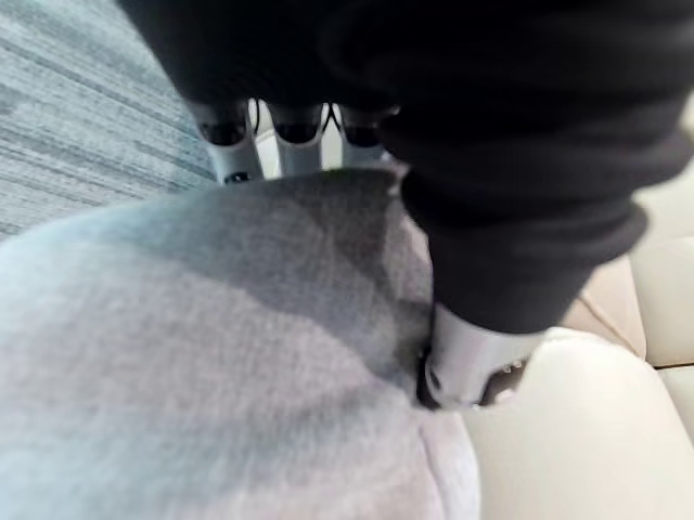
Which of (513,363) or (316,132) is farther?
(316,132)

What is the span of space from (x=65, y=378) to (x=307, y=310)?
55 millimetres

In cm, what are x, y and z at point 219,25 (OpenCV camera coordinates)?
(-2.3, -4.0, 5.4)

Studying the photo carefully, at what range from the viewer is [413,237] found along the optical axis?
0.102 m

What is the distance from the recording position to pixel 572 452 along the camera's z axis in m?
0.118

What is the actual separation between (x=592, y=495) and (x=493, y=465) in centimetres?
3.5

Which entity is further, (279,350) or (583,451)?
(583,451)

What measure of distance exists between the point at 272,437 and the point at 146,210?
0.222ft

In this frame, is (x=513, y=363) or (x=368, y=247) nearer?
(x=513, y=363)

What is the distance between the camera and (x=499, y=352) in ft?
0.233

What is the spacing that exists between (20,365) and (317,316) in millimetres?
64

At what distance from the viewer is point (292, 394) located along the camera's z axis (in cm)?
8.1

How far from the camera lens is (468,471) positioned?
10.2 centimetres

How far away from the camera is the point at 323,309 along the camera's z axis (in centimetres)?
9.3

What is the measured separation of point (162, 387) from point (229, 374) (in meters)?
0.014

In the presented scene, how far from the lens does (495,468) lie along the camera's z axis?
0.368ft

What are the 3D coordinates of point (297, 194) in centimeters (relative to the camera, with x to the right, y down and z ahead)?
(-1.7, -2.3, 9.8)

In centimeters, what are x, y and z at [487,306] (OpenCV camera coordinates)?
(2.5, 0.7, 6.3)

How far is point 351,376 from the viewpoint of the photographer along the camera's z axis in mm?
88

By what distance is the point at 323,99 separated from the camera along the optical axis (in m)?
0.074

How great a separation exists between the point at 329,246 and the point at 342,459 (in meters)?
0.057
